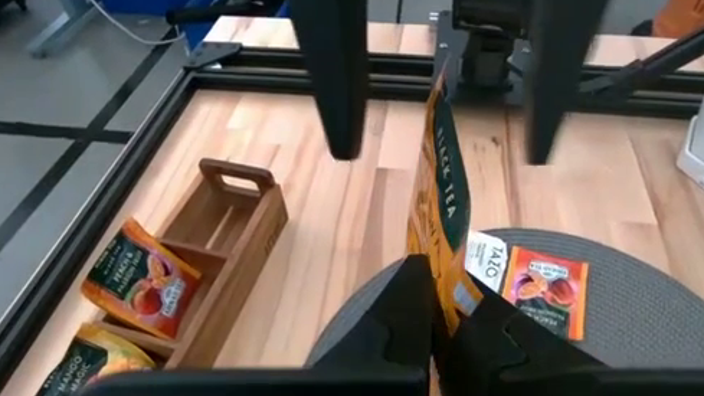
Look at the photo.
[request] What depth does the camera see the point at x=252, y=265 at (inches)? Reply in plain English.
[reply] Relative to the camera, the point at x=252, y=265 sits at a depth of 15.8 in.
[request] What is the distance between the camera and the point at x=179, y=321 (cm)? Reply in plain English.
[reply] Relative to the camera, the point at x=179, y=321 sits at a depth of 36.5 cm.
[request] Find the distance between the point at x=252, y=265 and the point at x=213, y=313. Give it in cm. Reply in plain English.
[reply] distance from the point at x=252, y=265 to the point at x=213, y=313 is roughly 5.7 cm
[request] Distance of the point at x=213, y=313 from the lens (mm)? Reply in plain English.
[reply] Seen from the camera, the point at x=213, y=313 lies at a depth of 355 mm.
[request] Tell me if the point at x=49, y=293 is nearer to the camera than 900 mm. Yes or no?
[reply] yes
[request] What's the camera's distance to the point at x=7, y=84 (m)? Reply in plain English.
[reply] The range from the camera to the point at x=7, y=84 is 2.227 m.
